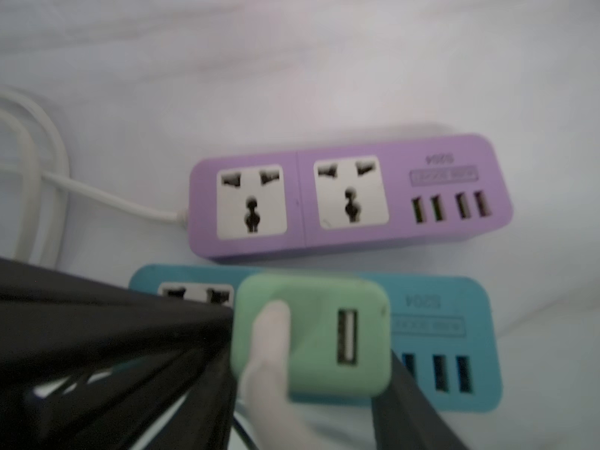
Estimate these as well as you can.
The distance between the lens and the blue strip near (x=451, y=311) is 111 mm.
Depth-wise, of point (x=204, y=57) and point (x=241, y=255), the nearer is point (x=241, y=255).
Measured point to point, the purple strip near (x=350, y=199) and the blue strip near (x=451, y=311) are 65 mm apart.
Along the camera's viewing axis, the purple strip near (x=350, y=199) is 130 mm out.
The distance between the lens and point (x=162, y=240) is 151 mm.
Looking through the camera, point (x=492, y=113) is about 169 mm away.
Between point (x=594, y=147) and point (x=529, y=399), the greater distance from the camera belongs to point (x=594, y=147).
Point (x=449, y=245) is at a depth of 149 mm.
